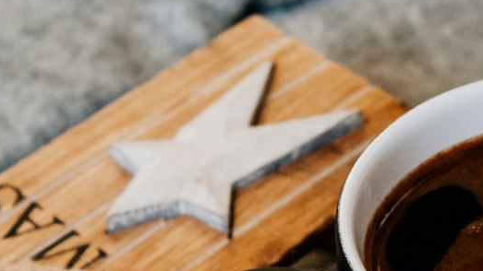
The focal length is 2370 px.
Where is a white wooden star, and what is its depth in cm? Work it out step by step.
Position in the image: (217, 158)
Edges: (110, 208), (356, 111)
Size in the image = sqrt((356 - 110)^2 + (208 - 111)^2) = 264 px
True size: about 5.9 cm
Distance = focal length * true size / size in the image = 2370 * 5.9 / 264 = 53.0 cm
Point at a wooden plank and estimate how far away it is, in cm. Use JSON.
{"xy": [179, 244], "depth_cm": 50.7}
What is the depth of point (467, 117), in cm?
45.4
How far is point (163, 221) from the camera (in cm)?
51.4
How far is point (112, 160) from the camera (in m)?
0.535
